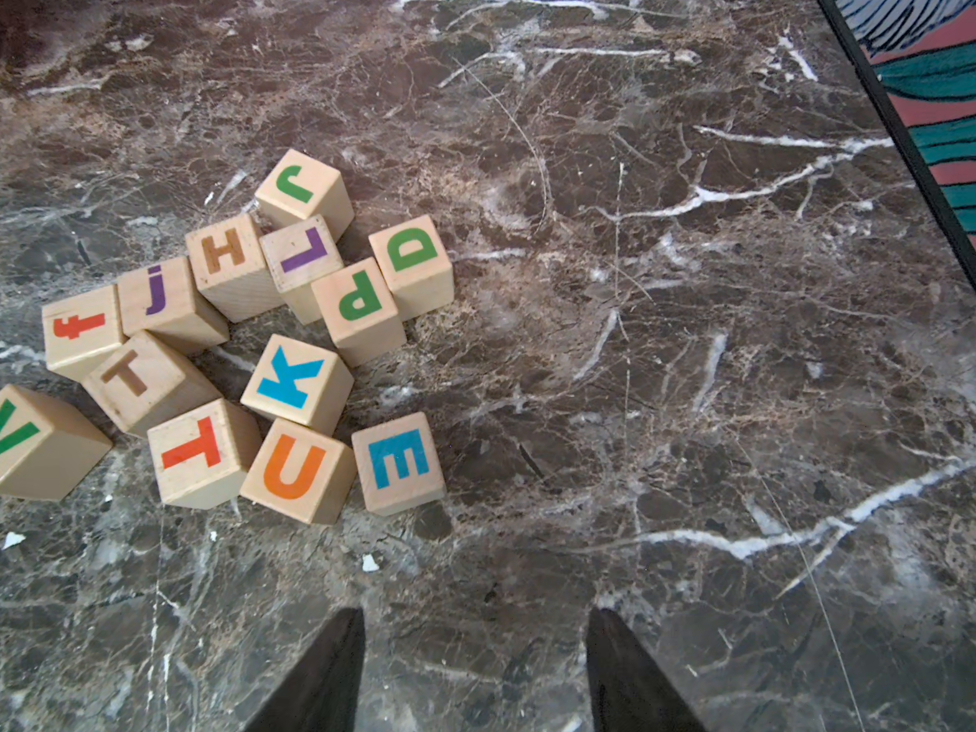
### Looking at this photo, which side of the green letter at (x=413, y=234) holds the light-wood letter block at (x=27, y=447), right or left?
left

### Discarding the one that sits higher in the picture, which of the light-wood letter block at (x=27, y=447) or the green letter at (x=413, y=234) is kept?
the light-wood letter block

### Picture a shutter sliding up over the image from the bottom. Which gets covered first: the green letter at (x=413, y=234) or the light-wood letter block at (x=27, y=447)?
the light-wood letter block

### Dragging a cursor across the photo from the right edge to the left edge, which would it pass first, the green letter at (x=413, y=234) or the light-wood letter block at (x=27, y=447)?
the green letter

